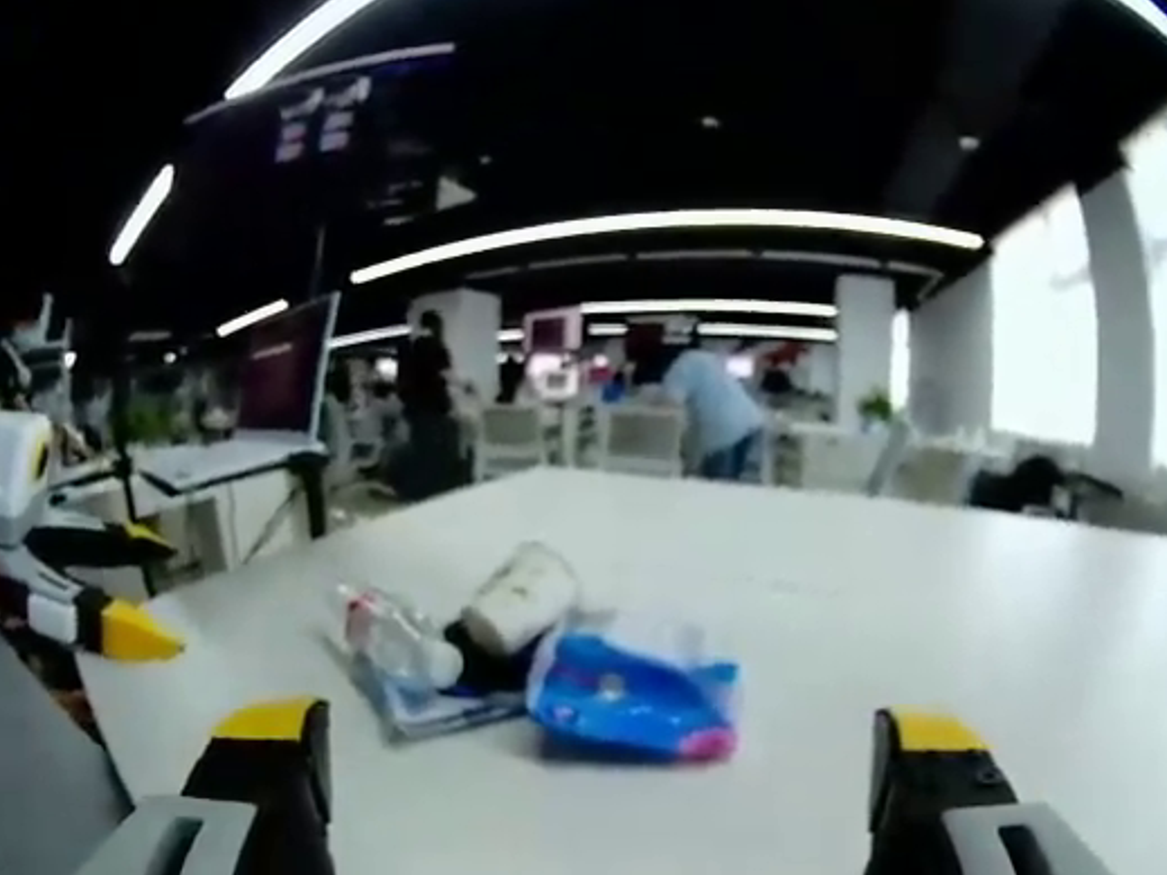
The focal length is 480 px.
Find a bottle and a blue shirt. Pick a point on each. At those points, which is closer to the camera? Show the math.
Bottle: at (387, 633), depth ~ 32.8 cm
Blue shirt: at (722, 415), depth ~ 264.4 cm
Comparison: 32.8 < 264.4
Answer: bottle
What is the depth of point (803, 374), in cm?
537.2
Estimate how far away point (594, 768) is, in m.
0.262
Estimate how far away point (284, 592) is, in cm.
47.4
